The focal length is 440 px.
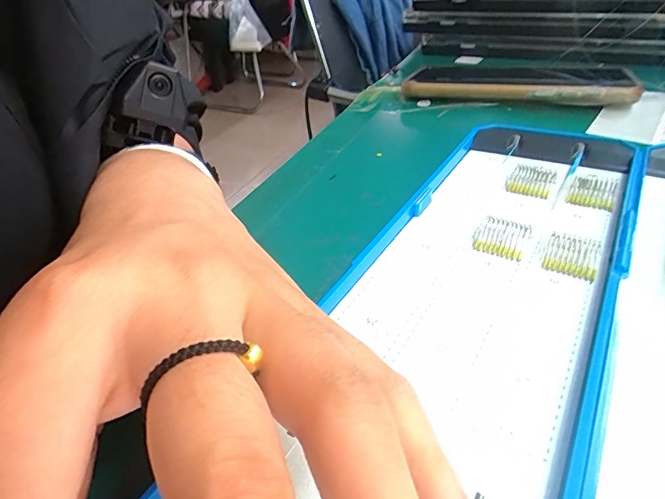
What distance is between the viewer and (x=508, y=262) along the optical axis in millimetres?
183

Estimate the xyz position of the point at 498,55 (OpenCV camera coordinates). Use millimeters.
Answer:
(178, -207, 475)

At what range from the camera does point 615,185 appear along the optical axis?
0.219 meters

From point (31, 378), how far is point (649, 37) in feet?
1.788

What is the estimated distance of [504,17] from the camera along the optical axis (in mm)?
465

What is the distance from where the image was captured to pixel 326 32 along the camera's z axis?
0.751 m

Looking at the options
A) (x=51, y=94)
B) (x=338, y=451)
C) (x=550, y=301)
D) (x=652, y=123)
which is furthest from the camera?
(x=652, y=123)

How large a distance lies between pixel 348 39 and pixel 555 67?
16.18 inches

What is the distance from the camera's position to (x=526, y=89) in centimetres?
32.6

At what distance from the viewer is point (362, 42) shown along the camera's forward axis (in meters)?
0.795

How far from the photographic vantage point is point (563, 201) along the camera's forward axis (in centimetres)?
21.5

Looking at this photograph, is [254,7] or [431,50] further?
[254,7]

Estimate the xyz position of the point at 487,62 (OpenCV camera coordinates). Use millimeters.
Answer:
(169, -202, 483)

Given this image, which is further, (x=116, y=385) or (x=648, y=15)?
(x=648, y=15)

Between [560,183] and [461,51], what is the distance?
0.312 meters

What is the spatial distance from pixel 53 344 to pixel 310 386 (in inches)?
1.83

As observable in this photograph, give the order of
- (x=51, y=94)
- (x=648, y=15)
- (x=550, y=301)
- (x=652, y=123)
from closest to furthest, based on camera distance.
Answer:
(x=550, y=301) < (x=51, y=94) < (x=652, y=123) < (x=648, y=15)

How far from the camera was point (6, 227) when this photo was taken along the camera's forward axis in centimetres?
17.8

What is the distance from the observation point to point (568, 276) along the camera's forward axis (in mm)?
170

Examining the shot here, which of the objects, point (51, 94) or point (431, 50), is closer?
point (51, 94)

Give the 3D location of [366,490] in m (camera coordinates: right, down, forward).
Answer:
(0.005, 0.035, 0.065)

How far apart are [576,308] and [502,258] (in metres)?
0.033

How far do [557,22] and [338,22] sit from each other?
421mm
